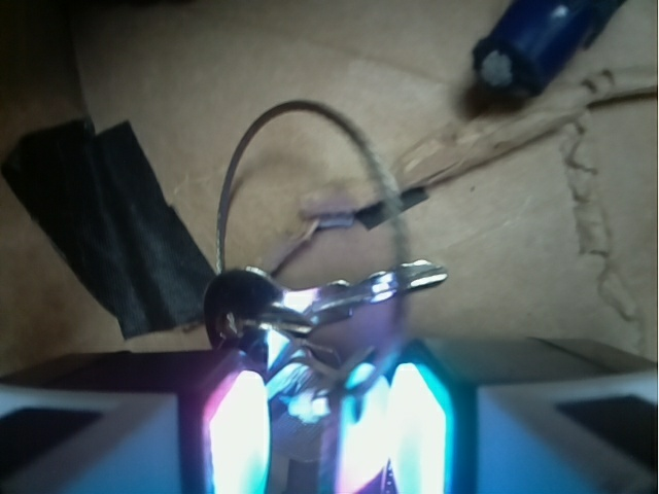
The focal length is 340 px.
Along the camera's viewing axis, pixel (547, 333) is 63 millimeters out.
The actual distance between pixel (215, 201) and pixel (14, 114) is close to 47 millimeters.
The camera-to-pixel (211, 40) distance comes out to 72 millimeters.
